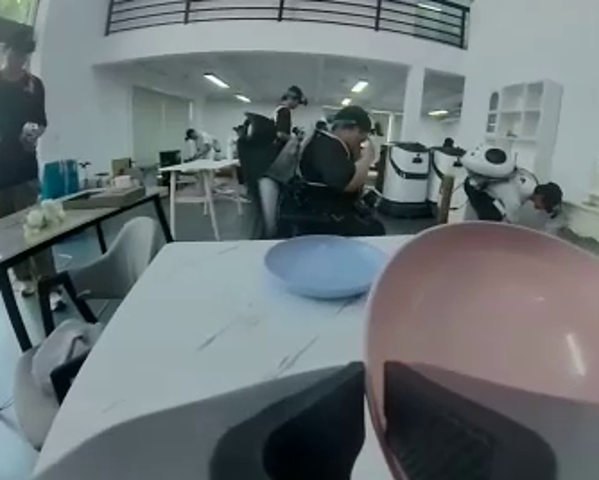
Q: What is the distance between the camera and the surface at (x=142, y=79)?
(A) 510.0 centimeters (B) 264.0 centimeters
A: (A)
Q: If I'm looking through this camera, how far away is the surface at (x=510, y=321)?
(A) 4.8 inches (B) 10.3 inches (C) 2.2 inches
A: (A)
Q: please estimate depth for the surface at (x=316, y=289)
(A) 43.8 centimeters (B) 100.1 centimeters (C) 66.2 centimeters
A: (A)
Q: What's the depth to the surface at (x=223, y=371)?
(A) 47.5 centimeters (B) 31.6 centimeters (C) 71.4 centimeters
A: (B)
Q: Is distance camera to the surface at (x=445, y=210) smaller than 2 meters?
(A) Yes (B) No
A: (B)
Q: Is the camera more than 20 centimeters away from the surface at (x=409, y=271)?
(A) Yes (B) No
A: (B)
